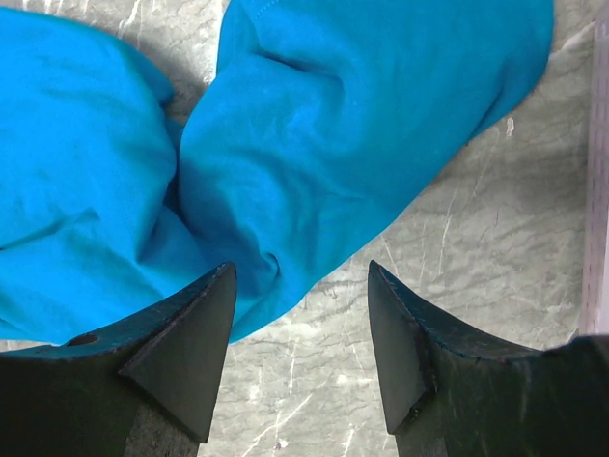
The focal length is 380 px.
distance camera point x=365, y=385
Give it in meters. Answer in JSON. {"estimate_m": 0.25}
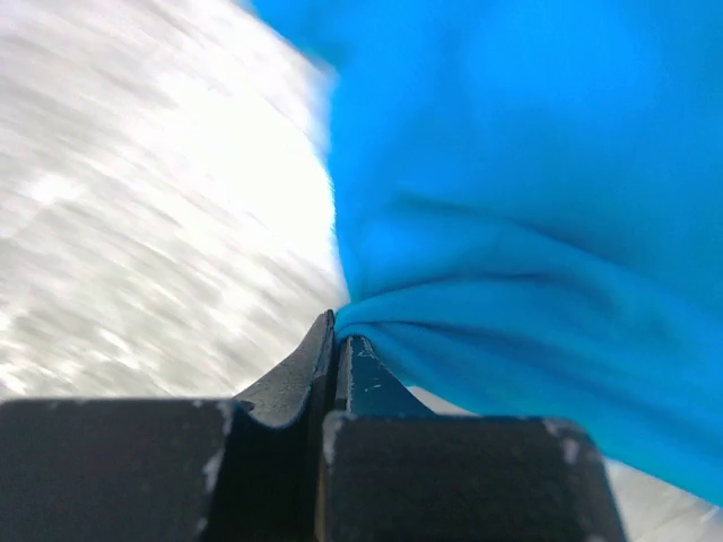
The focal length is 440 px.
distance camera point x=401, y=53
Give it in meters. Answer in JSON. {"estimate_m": 0.15}
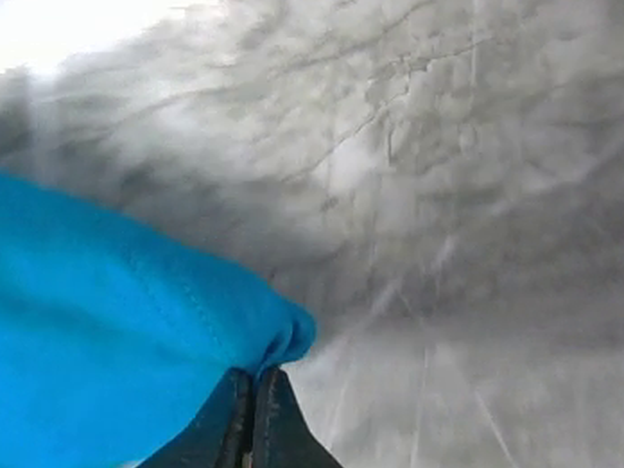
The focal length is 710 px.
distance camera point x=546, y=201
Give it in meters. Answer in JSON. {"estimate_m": 0.15}
